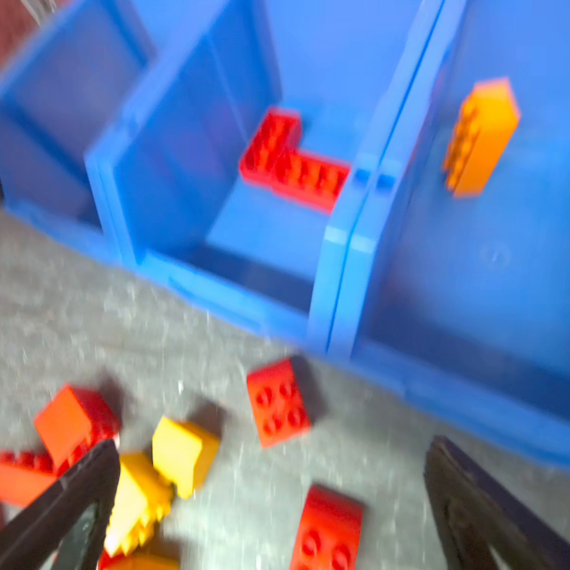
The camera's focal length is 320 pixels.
> To check whether a tray fits between them, you run a ruler from the red lego at x=280, y=416 toward the yellow lego at x=489, y=113. Which way in the picture does it point, right or left?
[a] left
[b] right
b
> If the image were flipped vertically, which would be further left, the red lego at x=280, y=416 or the yellow lego at x=489, y=113?
[a] the red lego
[b] the yellow lego
a
